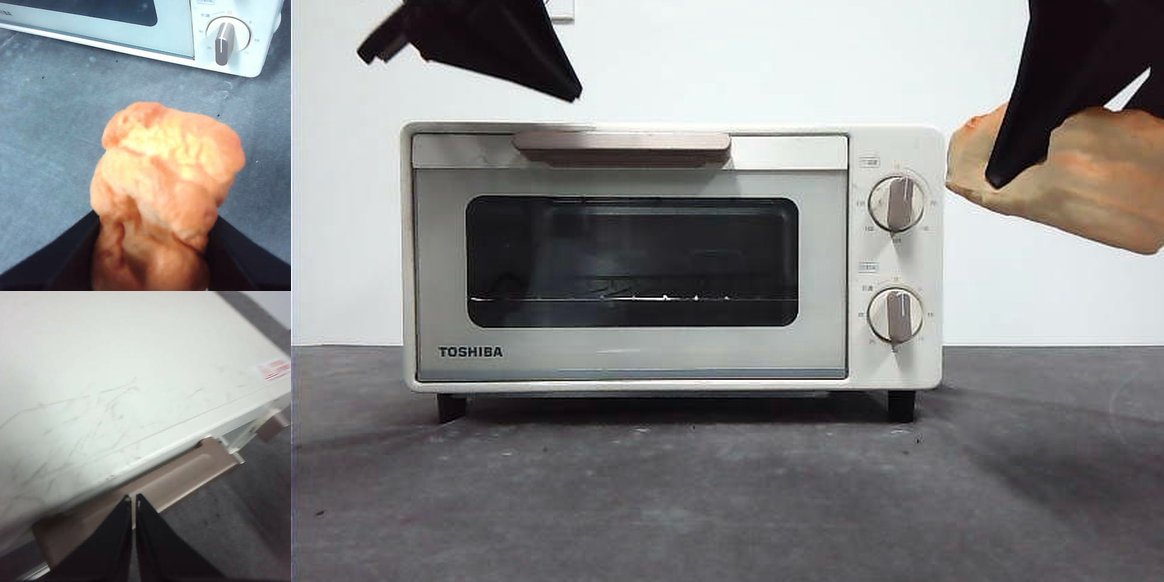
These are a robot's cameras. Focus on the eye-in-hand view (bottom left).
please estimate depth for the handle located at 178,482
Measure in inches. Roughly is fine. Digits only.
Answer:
7
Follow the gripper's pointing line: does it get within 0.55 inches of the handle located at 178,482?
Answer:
no
